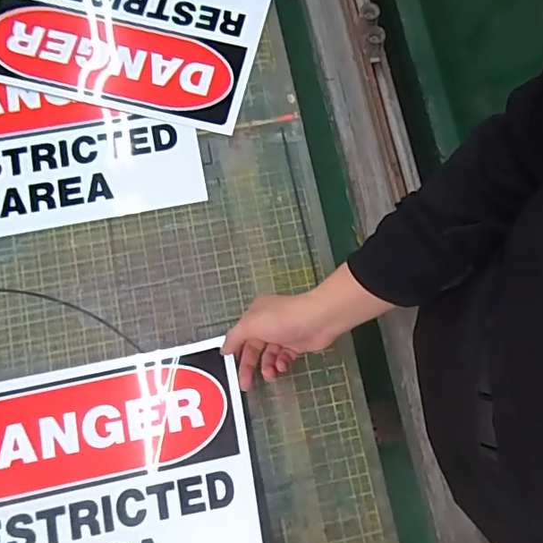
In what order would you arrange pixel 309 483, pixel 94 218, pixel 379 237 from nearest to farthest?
pixel 379 237 < pixel 309 483 < pixel 94 218

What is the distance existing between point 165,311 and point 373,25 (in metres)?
0.426

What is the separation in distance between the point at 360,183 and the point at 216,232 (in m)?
0.185

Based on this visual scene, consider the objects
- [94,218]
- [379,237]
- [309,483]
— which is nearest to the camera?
[379,237]

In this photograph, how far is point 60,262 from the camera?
24.08 inches

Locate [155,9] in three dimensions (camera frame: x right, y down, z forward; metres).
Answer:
(-0.152, -0.346, 0.705)

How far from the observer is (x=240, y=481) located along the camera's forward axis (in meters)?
0.522

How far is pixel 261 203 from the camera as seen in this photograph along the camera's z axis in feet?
2.052

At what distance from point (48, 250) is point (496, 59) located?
1710 mm

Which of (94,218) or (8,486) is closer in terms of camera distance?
(8,486)

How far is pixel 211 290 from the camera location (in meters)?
0.597

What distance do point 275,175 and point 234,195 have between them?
0.183 feet

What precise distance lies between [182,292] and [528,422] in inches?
15.60

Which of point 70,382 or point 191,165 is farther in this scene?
point 191,165

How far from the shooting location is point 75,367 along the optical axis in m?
0.577

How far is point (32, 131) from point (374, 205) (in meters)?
0.432

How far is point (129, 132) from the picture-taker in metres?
0.649

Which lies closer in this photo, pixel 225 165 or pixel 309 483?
pixel 309 483

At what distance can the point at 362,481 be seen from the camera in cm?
53.5

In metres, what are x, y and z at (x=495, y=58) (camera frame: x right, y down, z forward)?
(0.783, -0.740, 1.759)

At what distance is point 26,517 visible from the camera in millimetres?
539

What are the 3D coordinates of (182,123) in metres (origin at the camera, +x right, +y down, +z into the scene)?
(-0.109, -0.183, 0.654)

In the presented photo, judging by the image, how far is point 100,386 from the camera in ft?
1.873
